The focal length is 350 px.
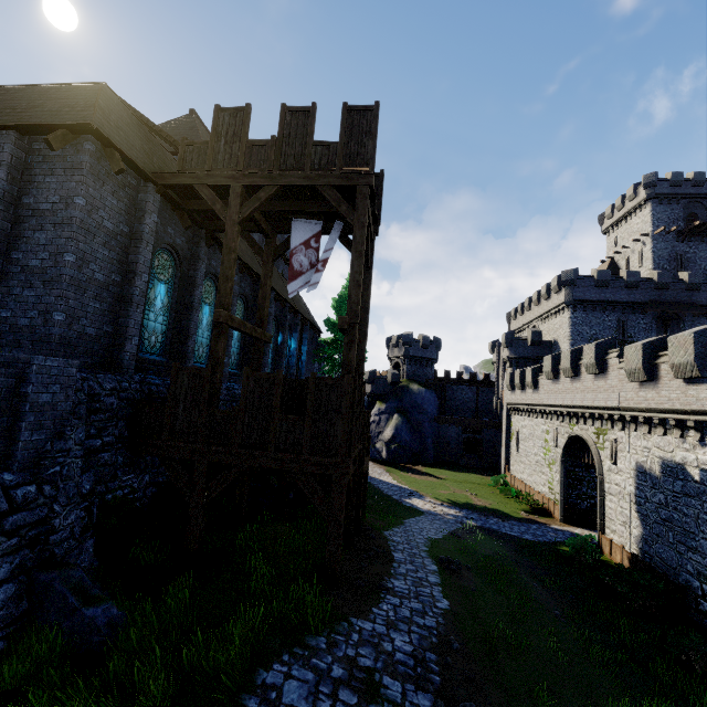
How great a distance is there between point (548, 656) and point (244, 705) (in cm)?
943

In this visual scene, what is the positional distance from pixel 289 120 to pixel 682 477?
21.0 meters

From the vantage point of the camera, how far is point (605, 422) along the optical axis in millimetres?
21156

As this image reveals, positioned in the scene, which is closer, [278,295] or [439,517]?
[278,295]

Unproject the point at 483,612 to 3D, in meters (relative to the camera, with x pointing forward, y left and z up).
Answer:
(10.27, -3.77, -7.53)

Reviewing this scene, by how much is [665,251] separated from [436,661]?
5627cm

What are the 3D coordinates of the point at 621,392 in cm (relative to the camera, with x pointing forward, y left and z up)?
(1914, -1451, -212)

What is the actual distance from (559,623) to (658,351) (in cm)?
1285

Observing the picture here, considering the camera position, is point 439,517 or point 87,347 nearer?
point 87,347

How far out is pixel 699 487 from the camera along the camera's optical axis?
14500mm

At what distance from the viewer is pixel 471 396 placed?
5391 cm

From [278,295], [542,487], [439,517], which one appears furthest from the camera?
[542,487]

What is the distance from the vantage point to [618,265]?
51438 mm

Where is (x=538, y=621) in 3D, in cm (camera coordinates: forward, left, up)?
(1226, -642, -929)

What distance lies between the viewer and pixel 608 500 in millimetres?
20453

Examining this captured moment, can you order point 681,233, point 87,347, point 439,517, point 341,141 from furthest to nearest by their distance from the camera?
point 681,233 > point 439,517 > point 341,141 > point 87,347

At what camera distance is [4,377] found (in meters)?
6.73

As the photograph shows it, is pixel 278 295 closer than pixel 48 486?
No

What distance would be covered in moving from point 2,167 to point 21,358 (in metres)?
5.45

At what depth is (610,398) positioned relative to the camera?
789 inches

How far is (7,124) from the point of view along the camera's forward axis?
8766 mm

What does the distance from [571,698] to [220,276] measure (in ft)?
47.1

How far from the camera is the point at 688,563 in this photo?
1479 cm
